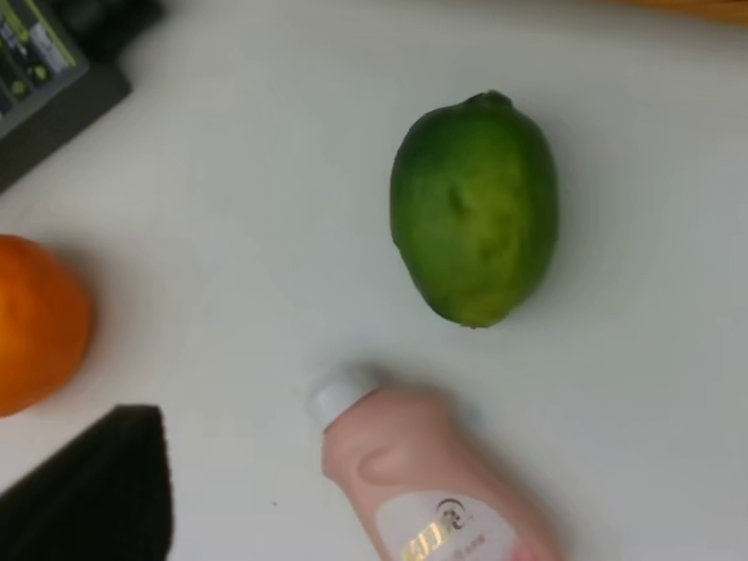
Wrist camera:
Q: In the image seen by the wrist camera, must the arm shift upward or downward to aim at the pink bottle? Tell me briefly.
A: Down.
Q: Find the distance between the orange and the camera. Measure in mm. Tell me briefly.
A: 327 mm.
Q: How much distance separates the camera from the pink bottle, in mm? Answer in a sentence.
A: The camera is 309 mm from the pink bottle.
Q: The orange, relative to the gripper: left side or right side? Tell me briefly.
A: Hmm, left.
